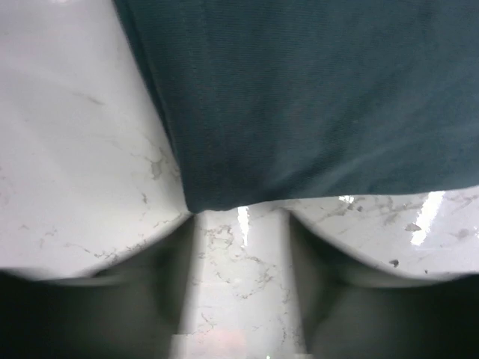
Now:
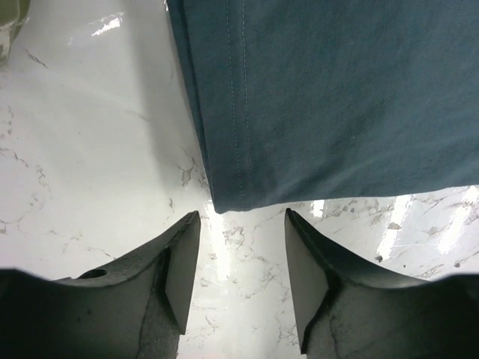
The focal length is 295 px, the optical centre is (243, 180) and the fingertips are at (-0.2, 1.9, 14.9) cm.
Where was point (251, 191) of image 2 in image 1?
[230, 188]
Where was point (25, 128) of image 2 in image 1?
out of view
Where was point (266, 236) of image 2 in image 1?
[259, 236]
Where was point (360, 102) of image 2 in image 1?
[363, 75]
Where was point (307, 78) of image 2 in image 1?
[290, 46]
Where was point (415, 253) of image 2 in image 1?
[439, 257]
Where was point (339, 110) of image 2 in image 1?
[335, 86]
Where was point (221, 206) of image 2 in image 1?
[195, 204]
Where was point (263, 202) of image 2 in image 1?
[247, 200]
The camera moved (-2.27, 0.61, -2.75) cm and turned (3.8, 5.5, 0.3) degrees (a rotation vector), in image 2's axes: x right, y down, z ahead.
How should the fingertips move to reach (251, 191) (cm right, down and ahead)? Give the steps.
Same point in image 1: (230, 188)
Lens distortion: small
Without the rotation = (230, 188) rotated by (-3.8, -5.5, -0.3) degrees = (201, 208)
Disparity in x = 201 - 251 = -50 px
Pixels from centre = 201 - 243 = -42 px
Depth = (focal length × move right - pixels from centre × move ahead) / disparity = (295 × (-2.27) - (-42) × (-2.75)) / (-50) = (-669.65 - 115.5) / (-50) = -785.15 / (-50) = 15.7 cm
Right of the camera = (x - centre x) × depth / focal length = (251 - 243) × 15.7 / 295 = 0.4 cm
Down from the camera = (y - centre y) × depth / focal length = (191 - 180) × 15.7 / 295 = 0.6 cm
From the fingertips = (right, down, depth) - fingertips = (0.4, 0.6, 15.7) - (-0.2, 1.9, 14.9) = (0.6, -1.3, 0.8) cm
Would closing now pinch that exact spot? maybe
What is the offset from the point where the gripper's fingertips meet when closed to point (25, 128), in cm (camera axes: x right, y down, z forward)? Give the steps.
Same point in image 1: out of view, so can't triangulate
Depth by eye ≈ 13.7 cm
Right of the camera ≈ -10.3 cm
Down from the camera ≈ -2.5 cm
From the fingertips = (right, down, depth) - fingertips = (-10.3, -2.5, 13.7) - (-0.2, 1.9, 14.9) = (-10.1, -4.4, -1.2) cm
Would closing now pinch that exact spot? no
